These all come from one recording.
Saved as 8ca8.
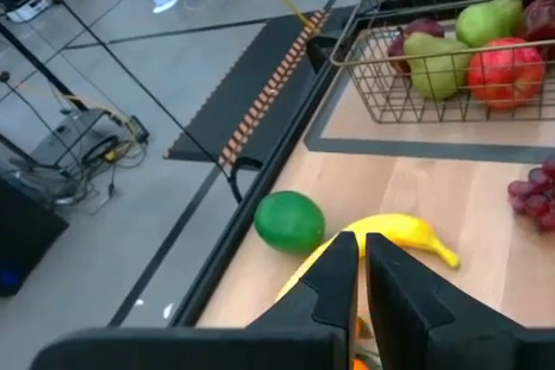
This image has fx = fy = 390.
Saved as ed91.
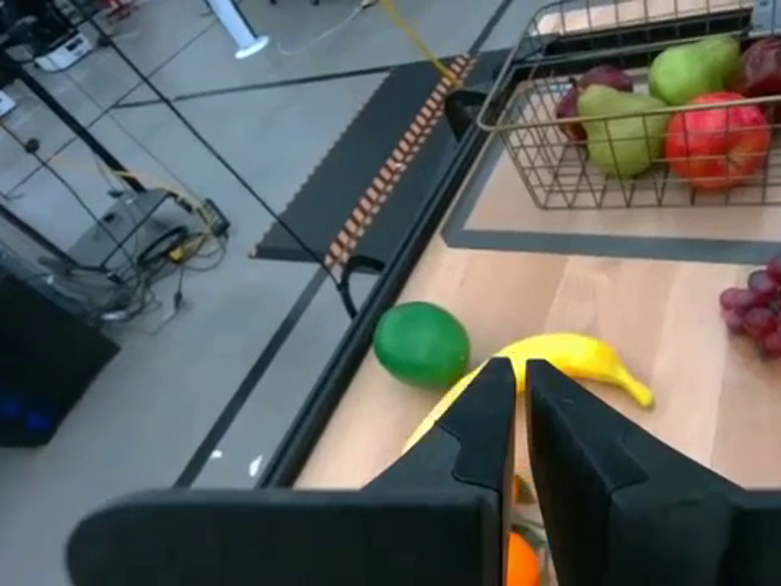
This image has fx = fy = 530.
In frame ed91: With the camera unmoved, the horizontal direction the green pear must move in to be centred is left.
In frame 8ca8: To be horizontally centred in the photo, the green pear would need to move left.
